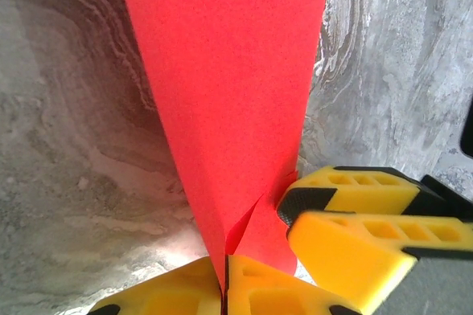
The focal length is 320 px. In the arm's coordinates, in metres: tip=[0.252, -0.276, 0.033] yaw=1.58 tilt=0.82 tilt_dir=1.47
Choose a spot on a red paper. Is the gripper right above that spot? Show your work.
Red paper: pixel (227, 30)
Going straight down, the gripper lands at: (178, 238)
Gap right in the picture ≈ 0.021 m
Gap up in the picture ≈ 0.064 m
Picture right, in the arm's axes = (cos(yaw), sin(yaw)) = (cos(1.58), sin(1.58)) = (-0.009, 1.000)
Picture up, in the arm's axes = (-sin(yaw), cos(yaw)) = (-1.000, -0.009)
Move = gap right · picture right + gap up · picture up = 0.021 · (-0.009, 1.000) + 0.064 · (-1.000, -0.009) = (-0.064, 0.020) m
Target = tip + move = (0.252, -0.276) + (-0.064, 0.020) = (0.188, -0.256) m
Length of the move = √((-0.064)² + 0.020²) = 0.067 m
Lined up (within 0.02 m)? 0.067 ≥ 0.02, so no
